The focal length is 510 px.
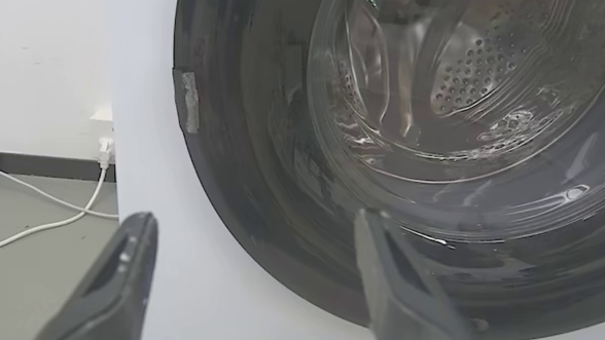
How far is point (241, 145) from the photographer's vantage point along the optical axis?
40.2cm

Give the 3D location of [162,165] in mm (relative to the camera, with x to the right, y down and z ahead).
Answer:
(-124, -4, 437)

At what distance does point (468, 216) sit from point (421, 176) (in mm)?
58

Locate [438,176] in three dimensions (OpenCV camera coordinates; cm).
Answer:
(12.9, 0.6, 49.3)

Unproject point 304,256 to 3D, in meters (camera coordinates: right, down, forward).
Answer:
(0.001, 0.078, 0.452)

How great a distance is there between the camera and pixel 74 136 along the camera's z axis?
112.2 centimetres

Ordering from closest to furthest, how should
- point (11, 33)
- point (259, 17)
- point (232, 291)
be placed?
point (259, 17)
point (232, 291)
point (11, 33)

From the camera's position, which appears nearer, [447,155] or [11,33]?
[447,155]

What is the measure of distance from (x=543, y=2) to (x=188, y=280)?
407 mm

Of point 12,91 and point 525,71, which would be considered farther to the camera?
point 12,91

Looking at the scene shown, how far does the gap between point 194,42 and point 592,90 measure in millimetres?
347

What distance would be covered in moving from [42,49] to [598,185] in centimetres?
100.8

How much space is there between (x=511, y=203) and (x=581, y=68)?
13.2 centimetres

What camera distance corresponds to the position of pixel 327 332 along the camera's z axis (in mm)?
543

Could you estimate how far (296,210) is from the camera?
43.8cm

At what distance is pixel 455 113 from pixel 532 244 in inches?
5.50

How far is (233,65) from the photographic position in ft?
1.221

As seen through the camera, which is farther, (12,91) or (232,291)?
(12,91)

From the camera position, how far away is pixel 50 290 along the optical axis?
83.4 cm

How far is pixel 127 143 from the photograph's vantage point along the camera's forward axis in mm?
426

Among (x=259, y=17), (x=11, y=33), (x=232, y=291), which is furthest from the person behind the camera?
(x=11, y=33)

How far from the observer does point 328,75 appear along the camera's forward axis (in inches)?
16.58

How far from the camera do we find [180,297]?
1.687 feet
